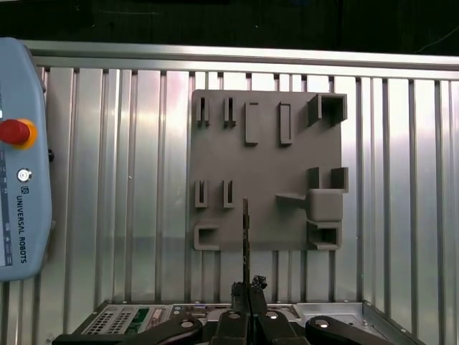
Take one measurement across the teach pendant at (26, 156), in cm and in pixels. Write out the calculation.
Actual span: about 28.0 cm
Endpoints: (26, 47), (26, 278)
Span in pixels = 278 - 47 = 231 px
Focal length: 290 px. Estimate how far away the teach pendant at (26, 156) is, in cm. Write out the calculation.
Distance = focal length * actual span / span in pixels = 290 * 28.0 / 231 = 35.2 cm
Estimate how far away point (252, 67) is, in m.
0.398
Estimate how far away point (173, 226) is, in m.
0.383
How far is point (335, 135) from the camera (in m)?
0.393
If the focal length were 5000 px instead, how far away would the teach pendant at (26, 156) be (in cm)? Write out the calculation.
Distance = focal length * actual span / span in pixels = 5000 * 28.0 / 231 = 606.1 cm
